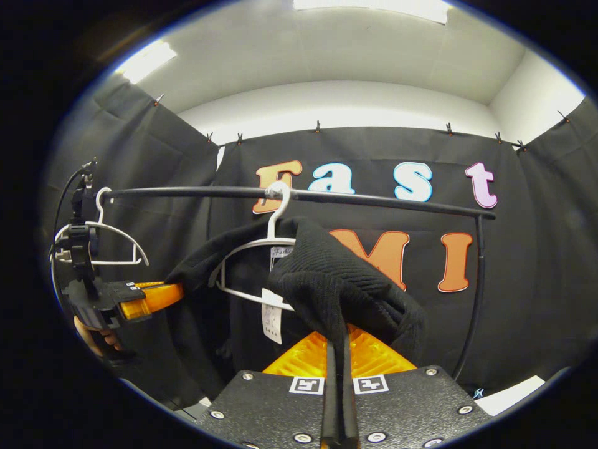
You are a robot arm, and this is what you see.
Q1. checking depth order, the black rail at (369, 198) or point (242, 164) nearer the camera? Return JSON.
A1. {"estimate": "black rail at (369, 198)"}

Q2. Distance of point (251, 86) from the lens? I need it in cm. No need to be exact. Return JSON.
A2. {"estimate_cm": 195}

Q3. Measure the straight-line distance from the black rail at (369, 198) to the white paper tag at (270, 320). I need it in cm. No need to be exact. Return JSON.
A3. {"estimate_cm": 28}

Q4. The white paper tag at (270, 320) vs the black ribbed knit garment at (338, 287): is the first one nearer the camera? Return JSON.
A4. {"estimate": false}

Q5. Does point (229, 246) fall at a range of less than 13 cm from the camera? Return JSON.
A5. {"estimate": false}

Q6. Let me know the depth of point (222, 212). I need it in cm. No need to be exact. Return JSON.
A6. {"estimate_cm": 122}

